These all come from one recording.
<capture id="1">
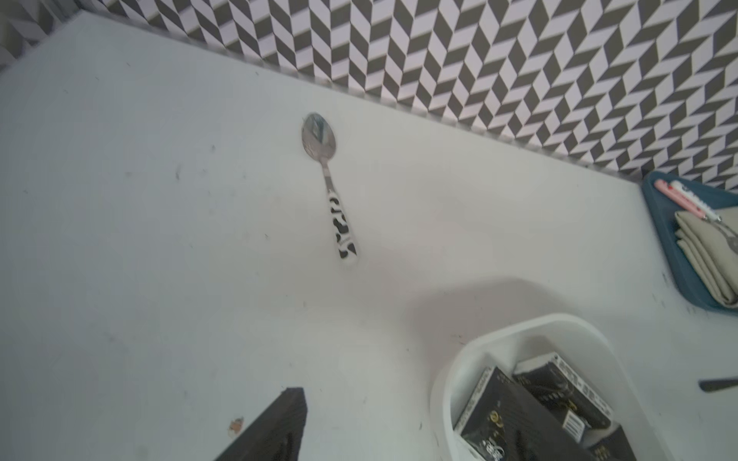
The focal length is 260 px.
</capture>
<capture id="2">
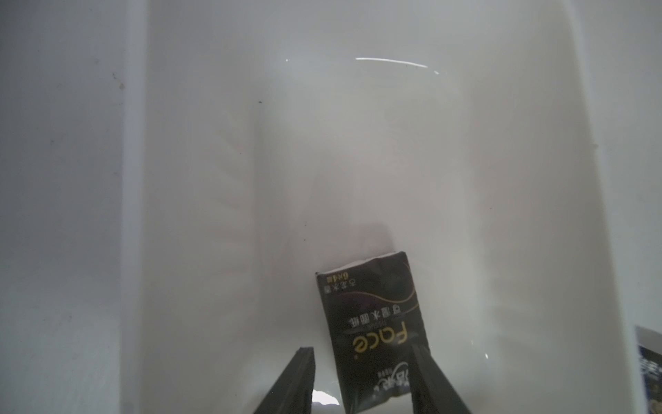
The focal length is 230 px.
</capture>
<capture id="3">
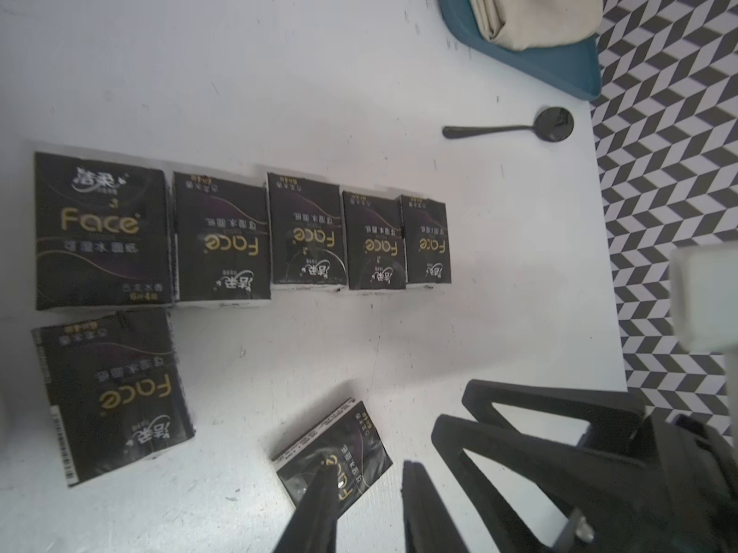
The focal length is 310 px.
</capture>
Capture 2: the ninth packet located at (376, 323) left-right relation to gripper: right
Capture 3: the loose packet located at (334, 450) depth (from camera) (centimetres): 18.7
